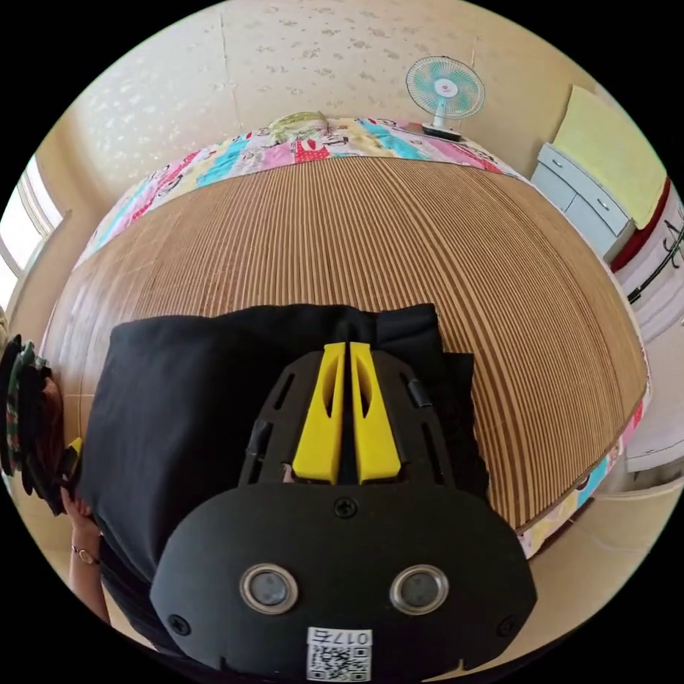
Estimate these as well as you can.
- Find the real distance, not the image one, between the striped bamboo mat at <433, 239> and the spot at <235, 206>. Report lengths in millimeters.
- around 410 mm
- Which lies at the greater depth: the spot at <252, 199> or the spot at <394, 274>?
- the spot at <252, 199>
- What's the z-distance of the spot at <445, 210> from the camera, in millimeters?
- around 341 mm
